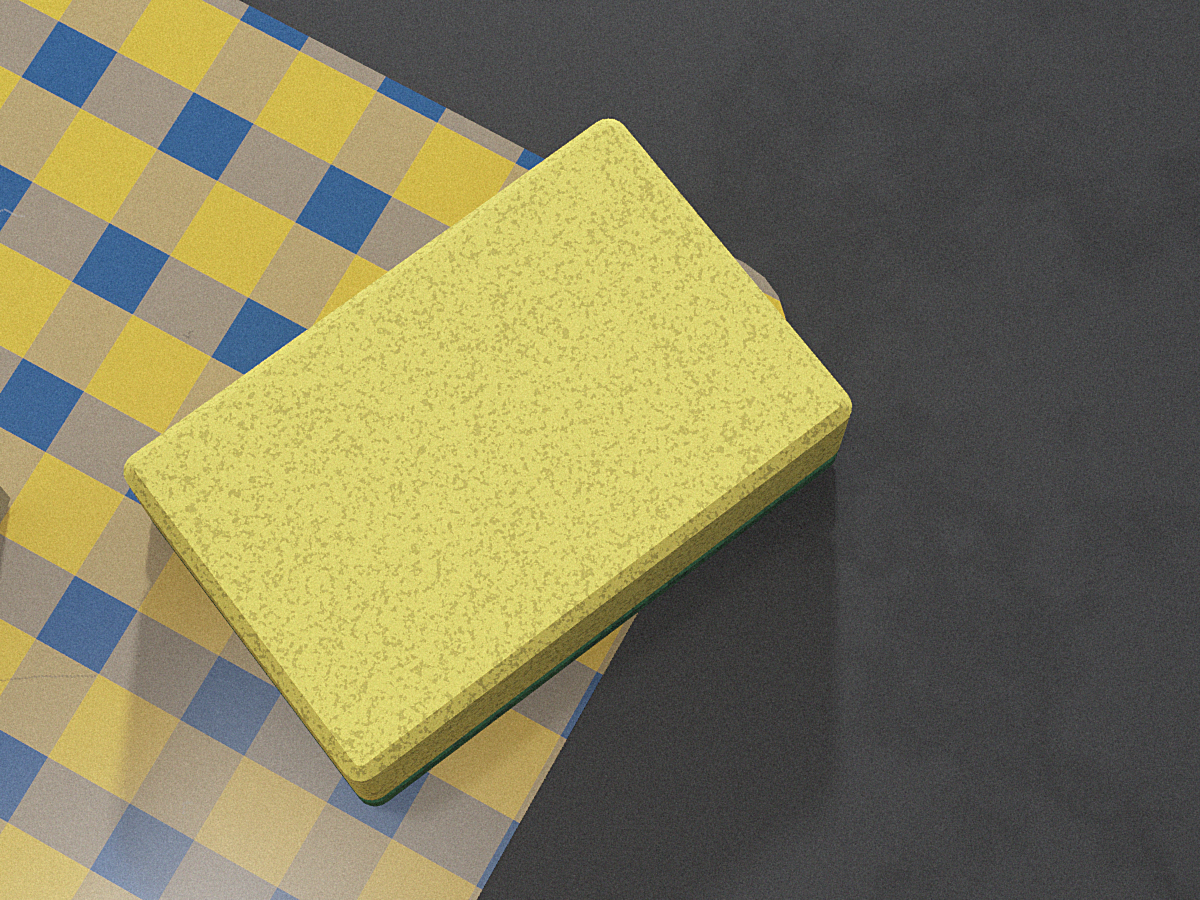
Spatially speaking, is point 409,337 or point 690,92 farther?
point 690,92

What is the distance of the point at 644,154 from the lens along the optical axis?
16.74 inches

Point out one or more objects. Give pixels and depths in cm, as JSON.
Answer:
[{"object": "sponge", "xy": [491, 458], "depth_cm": 41.0}]

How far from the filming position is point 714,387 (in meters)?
0.413

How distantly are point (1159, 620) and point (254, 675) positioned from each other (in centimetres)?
14.8

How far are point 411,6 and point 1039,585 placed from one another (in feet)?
0.483

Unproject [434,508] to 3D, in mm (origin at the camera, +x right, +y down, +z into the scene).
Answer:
(-25, 9, 408)

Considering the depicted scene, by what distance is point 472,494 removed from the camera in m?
0.409

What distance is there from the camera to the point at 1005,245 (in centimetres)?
45.2

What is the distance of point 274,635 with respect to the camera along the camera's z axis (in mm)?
403

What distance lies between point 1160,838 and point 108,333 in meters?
0.192

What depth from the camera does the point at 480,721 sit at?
42.0cm

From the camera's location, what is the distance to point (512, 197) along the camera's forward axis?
42.2cm

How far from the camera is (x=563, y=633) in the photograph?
0.405m

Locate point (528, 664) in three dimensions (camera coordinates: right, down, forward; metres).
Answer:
(-0.011, 0.033, 0.407)
